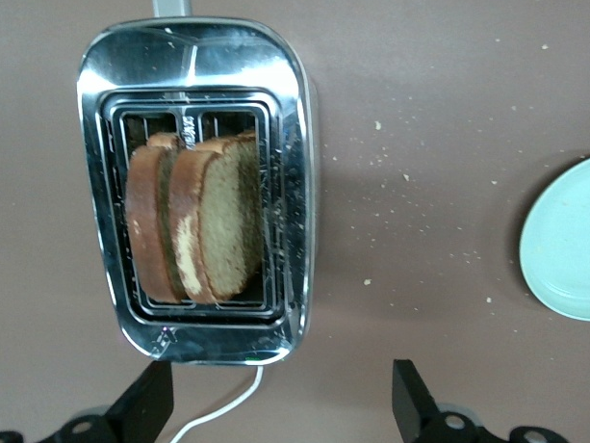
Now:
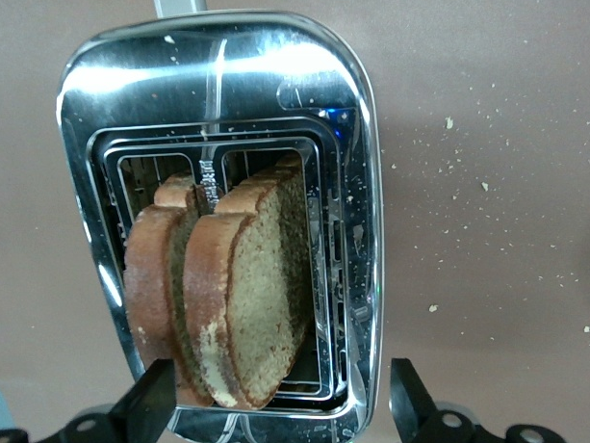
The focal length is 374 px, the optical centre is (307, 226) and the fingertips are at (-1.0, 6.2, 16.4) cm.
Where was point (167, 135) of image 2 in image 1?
[160, 98]
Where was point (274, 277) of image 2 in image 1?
[233, 209]
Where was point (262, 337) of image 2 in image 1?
[221, 247]
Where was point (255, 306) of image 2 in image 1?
[218, 221]
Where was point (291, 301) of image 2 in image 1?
[244, 236]
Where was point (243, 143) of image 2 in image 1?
[215, 106]
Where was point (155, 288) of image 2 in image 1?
[148, 193]
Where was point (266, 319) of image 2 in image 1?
[225, 236]
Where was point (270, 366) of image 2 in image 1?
[227, 273]
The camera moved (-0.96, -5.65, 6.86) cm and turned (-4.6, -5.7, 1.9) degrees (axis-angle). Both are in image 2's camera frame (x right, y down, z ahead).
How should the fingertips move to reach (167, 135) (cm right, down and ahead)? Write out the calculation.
In image 1: (160, 98)
Lens distortion: small
Corrected for the turn = (160, 98) rotated by (4.6, 5.7, -1.9) degrees = (193, 73)
Disparity in y = 73 - 135 = -62 px
Pixels from centre = 73 - 226 = -153 px
Depth = (focal length * move down - pixels from centre * move ahead) / disparity = (374 * (-5.65) - (-153) * 6.86) / (-62) = (-2113.1 - (-1049.58)) / (-62) = -1063.52 / (-62) = 17.2 cm
Right of the camera = (x - centre x) * depth / focal length = (167 - 307) * 17.2 / 374 = -6.4 cm
Down from the camera = (y - centre y) * depth / focal length = (135 - 226) * 17.2 / 374 = -4.2 cm
From the fingertips = (right, down, depth) - fingertips = (-6.4, -4.2, 17.2) - (-1.0, 6.2, 16.4) = (-5.4, -10.4, 0.8) cm
Between the fingers? no
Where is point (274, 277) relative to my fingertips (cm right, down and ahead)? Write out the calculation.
In image 1: (233, 209)
Lens distortion: small
Corrected for the turn = (233, 209) rotated by (4.6, 5.7, -1.9) degrees = (270, 181)
Disparity in y = 181 - 277 = -96 px
Pixels from centre = 181 - 226 = -45 px
Depth = (focal length * move down - pixels from centre * move ahead) / disparity = (374 * (-5.65) - (-45) * 6.86) / (-96) = (-2113.1 - (-308.7)) / (-96) = -1804.4 / (-96) = 18.8 cm
Right of the camera = (x - centre x) * depth / focal length = (274 - 307) * 18.8 / 374 = -1.7 cm
Down from the camera = (y - centre y) * depth / focal length = (277 - 226) * 18.8 / 374 = 2.6 cm
From the fingertips = (right, down, depth) - fingertips = (-1.7, 2.6, 18.8) - (-1.0, 6.2, 16.4) = (-0.7, -3.6, 2.4) cm
Between the fingers? no
